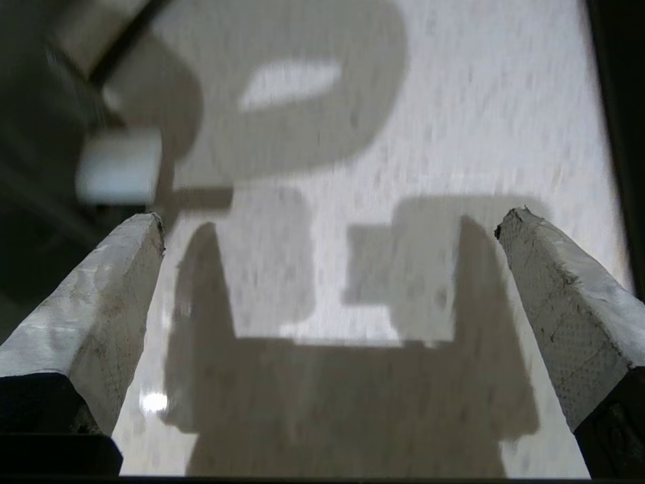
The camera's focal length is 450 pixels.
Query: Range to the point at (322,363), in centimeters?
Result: 13.3 centimeters
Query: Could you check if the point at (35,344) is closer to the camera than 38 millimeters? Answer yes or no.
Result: No
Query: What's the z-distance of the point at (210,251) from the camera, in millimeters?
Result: 146 millimeters
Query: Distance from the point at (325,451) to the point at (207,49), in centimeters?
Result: 15.3 centimeters
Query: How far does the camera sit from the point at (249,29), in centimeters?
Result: 18.0 centimeters
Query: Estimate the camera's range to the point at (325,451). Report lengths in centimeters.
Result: 12.4 centimeters
